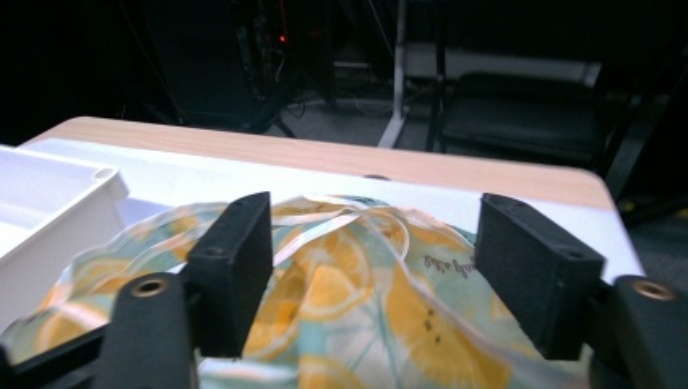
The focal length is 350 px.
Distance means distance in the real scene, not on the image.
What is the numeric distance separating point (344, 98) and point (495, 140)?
1.223 meters

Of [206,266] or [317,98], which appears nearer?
[206,266]

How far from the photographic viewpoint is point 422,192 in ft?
1.197

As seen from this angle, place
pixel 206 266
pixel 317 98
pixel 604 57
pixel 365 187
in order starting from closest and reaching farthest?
pixel 206 266 → pixel 365 187 → pixel 604 57 → pixel 317 98

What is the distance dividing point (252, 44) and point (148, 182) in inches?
58.53

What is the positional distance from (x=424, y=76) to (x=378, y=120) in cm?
30.1

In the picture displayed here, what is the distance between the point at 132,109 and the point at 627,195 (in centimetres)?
185.7

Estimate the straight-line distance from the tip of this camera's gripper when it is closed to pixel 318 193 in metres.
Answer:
0.262

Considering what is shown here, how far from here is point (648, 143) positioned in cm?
104.9

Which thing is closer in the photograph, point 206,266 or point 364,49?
point 206,266

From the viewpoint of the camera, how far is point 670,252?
1.050 meters

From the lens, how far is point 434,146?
3.396 feet

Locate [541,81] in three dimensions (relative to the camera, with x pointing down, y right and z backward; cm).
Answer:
(-33.6, 59.1, -104.7)

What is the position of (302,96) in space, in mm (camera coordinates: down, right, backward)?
(-548, -228, -1974)

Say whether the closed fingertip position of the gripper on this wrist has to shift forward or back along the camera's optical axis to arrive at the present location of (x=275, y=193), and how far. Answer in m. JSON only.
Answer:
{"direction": "forward", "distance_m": 0.264}

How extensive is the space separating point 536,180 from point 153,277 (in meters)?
0.414

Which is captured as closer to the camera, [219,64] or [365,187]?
[365,187]

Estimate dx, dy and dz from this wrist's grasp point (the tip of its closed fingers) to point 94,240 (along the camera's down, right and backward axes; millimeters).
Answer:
(31, -211, -173)

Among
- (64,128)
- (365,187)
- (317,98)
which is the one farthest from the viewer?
(317,98)

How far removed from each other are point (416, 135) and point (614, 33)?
93.8cm

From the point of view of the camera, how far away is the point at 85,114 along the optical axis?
137.4 cm

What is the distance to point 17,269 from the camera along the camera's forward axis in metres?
0.228

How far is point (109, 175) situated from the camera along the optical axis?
0.282 metres

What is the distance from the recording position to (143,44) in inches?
53.13

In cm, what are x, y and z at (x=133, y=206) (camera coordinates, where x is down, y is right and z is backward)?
(1.3, -22.3, -37.3)

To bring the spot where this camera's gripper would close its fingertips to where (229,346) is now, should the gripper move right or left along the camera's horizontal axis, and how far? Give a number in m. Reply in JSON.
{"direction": "left", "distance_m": 0.032}

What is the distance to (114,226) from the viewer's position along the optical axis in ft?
0.992
